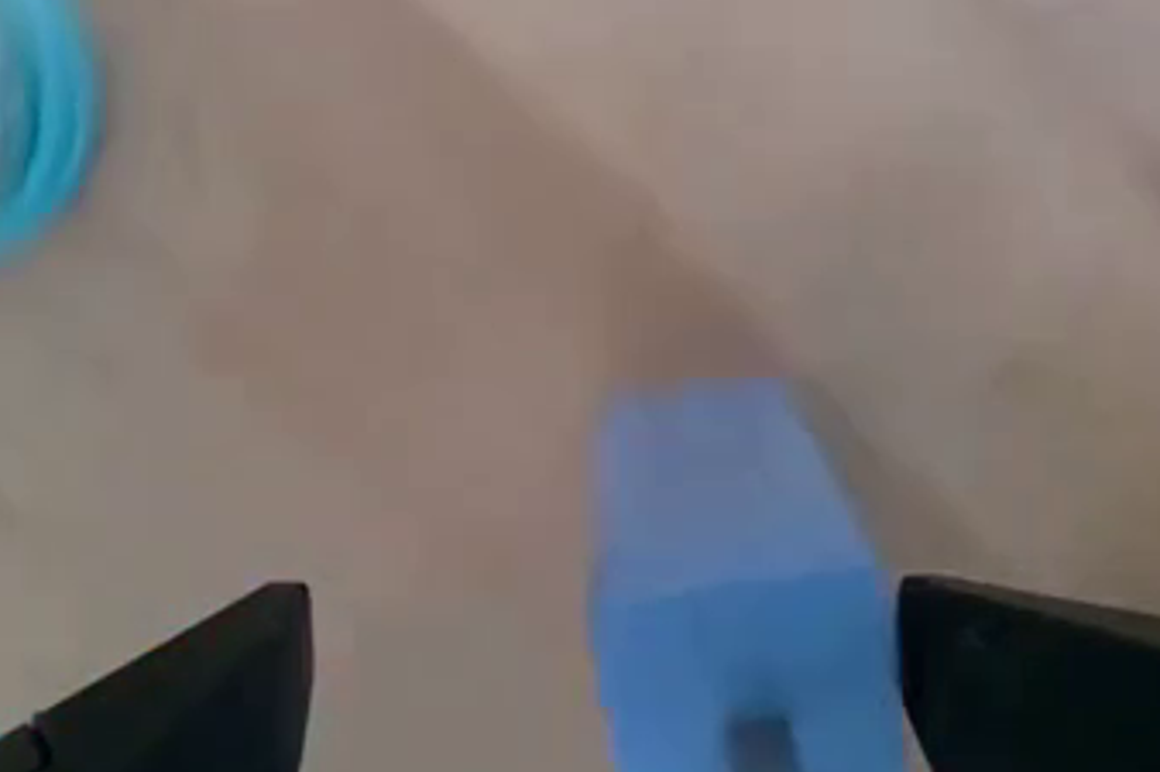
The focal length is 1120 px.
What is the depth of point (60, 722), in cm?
7.4
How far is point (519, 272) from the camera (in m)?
0.146
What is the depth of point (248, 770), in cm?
8.8
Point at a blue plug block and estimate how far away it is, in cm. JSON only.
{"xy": [743, 595], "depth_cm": 9.6}
